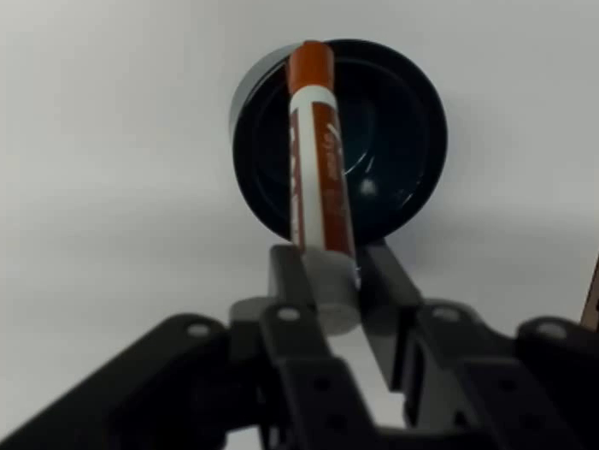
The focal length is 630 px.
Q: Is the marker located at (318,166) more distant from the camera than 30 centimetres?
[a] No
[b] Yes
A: [a]
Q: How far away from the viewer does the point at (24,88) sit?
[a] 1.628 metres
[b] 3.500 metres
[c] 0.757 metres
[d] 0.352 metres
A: [d]
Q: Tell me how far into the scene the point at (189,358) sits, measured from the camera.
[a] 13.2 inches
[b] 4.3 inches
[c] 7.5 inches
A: [b]
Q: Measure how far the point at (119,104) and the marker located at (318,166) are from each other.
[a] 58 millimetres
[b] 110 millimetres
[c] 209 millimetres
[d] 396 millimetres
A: [c]
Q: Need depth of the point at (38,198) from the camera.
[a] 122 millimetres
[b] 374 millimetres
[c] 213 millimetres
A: [b]
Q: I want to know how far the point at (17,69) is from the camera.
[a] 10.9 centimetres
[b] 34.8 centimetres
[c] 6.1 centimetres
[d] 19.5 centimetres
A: [b]
